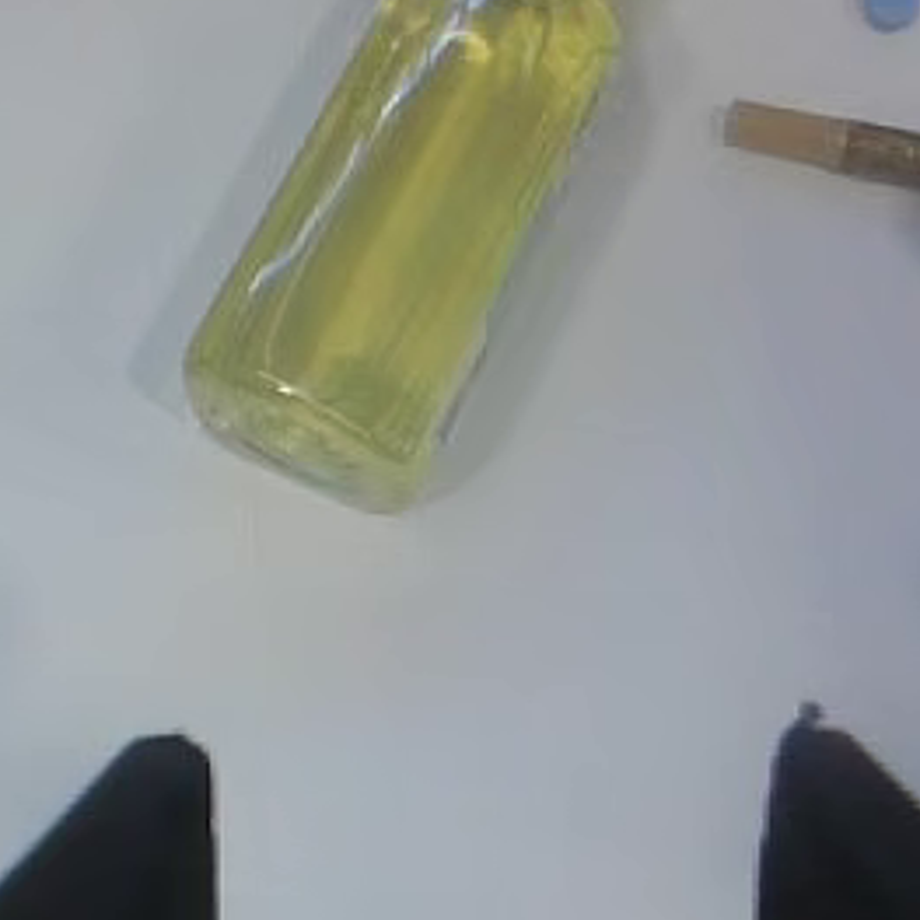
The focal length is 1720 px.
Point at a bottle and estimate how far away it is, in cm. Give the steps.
Location: (344, 330)
Endpoints: (348, 73), (564, 172)
Apparent size = sqrt((564 - 348)**2 + (172 - 73)**2) = 238 px
Real size ~ 5.7 cm
Distance = focal length * real size / apparent size = 1720 * 5.7 / 238 = 41.2 cm
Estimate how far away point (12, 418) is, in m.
0.437
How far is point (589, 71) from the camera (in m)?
0.424
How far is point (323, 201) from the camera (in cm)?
39.9
